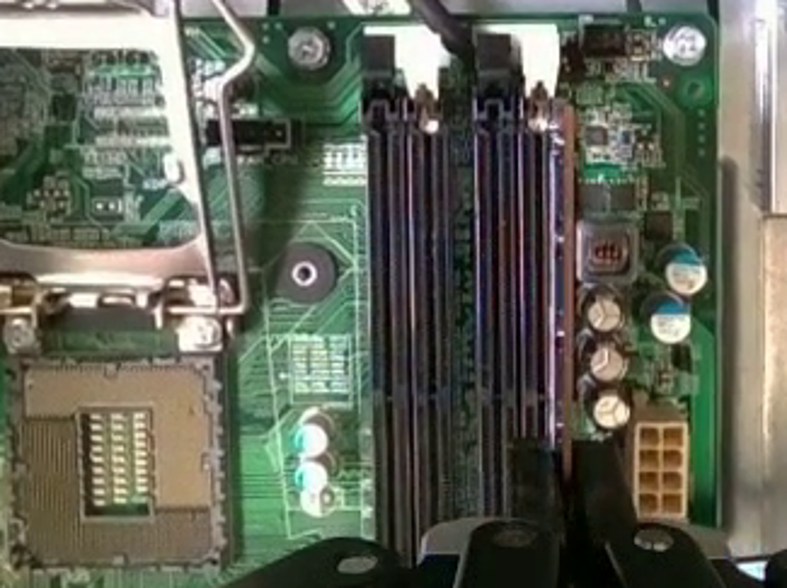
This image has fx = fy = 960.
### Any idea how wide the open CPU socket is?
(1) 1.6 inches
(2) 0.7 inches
1

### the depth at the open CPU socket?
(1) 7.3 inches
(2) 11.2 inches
1

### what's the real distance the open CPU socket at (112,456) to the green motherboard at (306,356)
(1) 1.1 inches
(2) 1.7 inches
2

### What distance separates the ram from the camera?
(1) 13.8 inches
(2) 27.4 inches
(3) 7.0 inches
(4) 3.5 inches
3

